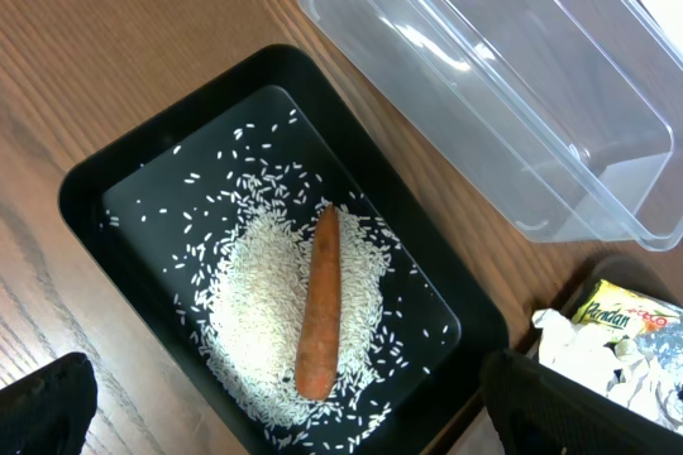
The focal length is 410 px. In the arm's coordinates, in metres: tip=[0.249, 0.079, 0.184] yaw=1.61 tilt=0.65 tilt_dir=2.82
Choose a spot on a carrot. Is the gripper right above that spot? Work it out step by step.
Carrot: at (318, 348)
Spot straight below the gripper: (212, 316)
Offset right in the picture ≈ 0.064 m
Offset up in the picture ≈ -0.018 m
Picture right, in the arm's axes = (cos(yaw), sin(yaw)) = (cos(1.61), sin(1.61)) = (-0.039, 0.999)
Picture up, in the arm's axes = (-sin(yaw), cos(yaw)) = (-0.999, -0.039)
Move = offset right × picture right + offset up × picture up = 0.064 × (-0.039, 0.999) + (-0.018) × (-0.999, -0.039) = (0.015, 0.065) m
Target = tip + move = (0.249, 0.079) + (0.015, 0.065) = (0.264, 0.144) m
Length of the move = √(0.015² + 0.065²) = 0.067 m
Lined up (within 0.02 m)? 0.067 ≥ 0.02, so no
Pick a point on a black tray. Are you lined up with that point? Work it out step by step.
Black tray: at (276, 84)
Spot straight below the gripper: (212, 316)
Offset right in the picture ≈ 0.040 m
Offset up in the picture ≈ 0.170 m
Picture right, in the arm's axes = (cos(yaw), sin(yaw)) = (cos(1.61), sin(1.61)) = (-0.039, 0.999)
Picture up, in the arm's axes = (-sin(yaw), cos(yaw)) = (-0.999, -0.039)
Move = offset right × picture right + offset up × picture up = 0.040 × (-0.039, 0.999) + 0.170 × (-0.999, -0.039) = (-0.171, 0.033) m
Target = tip + move = (0.249, 0.079) + (-0.171, 0.033) = (0.078, 0.112) m
Length of the move = √((-0.171)² + 0.033²) = 0.174 m
Lined up (within 0.02 m)? 0.174 ≥ 0.02, so no
